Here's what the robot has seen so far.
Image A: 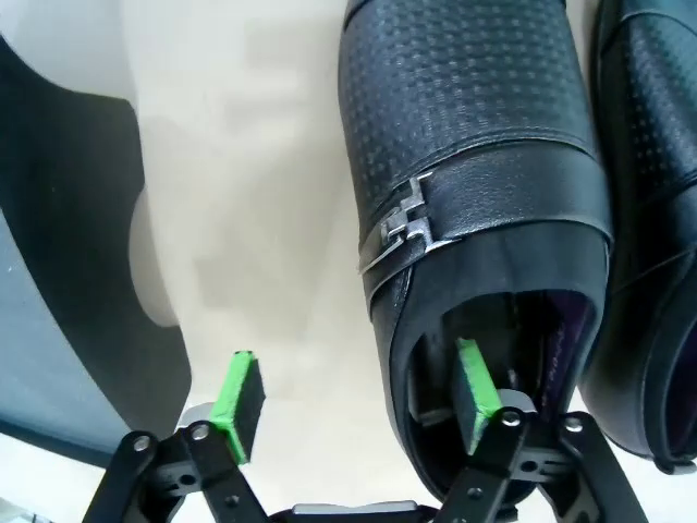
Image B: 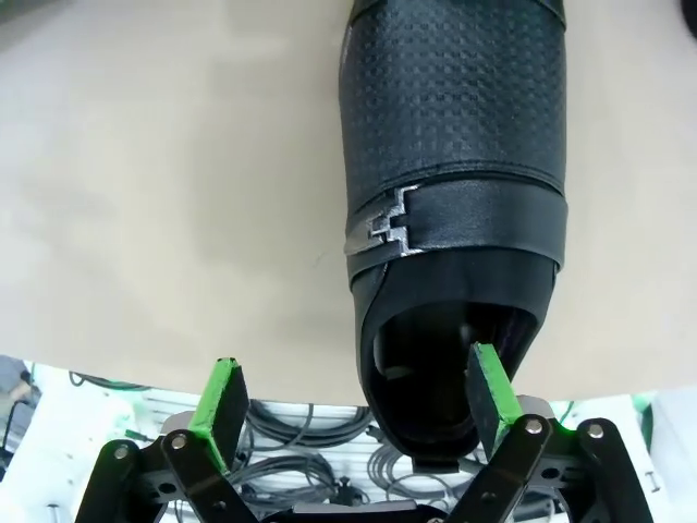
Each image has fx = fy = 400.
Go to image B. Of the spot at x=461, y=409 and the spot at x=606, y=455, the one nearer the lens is the spot at x=606, y=455.
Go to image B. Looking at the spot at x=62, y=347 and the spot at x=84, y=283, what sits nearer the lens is the spot at x=84, y=283.
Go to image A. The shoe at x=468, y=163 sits 3.9 in from the camera.
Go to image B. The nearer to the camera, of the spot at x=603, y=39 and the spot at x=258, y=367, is the spot at x=603, y=39.
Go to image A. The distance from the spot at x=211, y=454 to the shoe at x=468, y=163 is 3.9 in.
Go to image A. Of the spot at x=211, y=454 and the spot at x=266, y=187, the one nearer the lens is the spot at x=211, y=454.
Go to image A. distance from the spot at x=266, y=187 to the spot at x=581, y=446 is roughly 6.3 in
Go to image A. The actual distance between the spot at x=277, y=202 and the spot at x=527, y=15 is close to 5.2 in.
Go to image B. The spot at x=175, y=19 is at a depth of 6.6 in.
